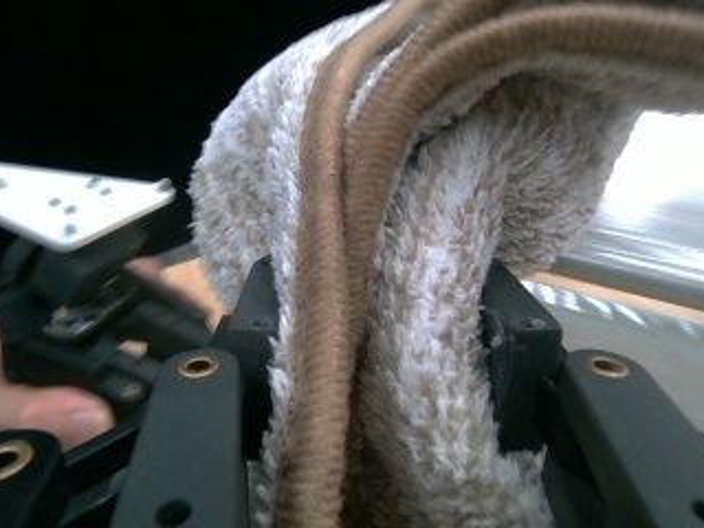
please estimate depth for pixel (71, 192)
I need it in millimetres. The camera is 206 mm from pixel (71, 192).
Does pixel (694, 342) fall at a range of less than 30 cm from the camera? no
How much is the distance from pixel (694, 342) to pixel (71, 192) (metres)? They're about 0.445 m apart.
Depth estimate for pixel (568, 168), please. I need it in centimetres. It's about 8.9 cm away.
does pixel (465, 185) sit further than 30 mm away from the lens yes
